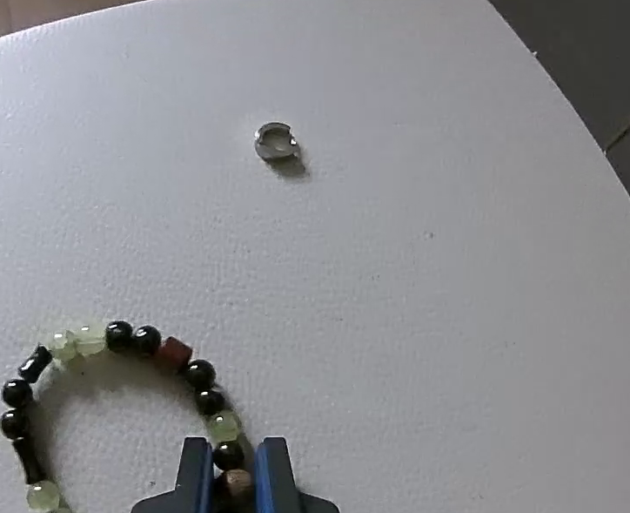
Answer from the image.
In this image, the depth of the point at (99, 99) is roughly 15.8 centimeters.
Depth comparison of the point at (533, 341) and the point at (266, 458): the farther is the point at (533, 341).
The distance from the camera to the point at (465, 261) comes out to 16.4 centimeters.
distance from the point at (266, 458) to the point at (465, 261) is roughly 9.1 centimeters
The range offset of the point at (109, 211) beyond the point at (31, 502) is 3.9 centimeters.
The depth at the point at (183, 105) is 16.4 centimeters.
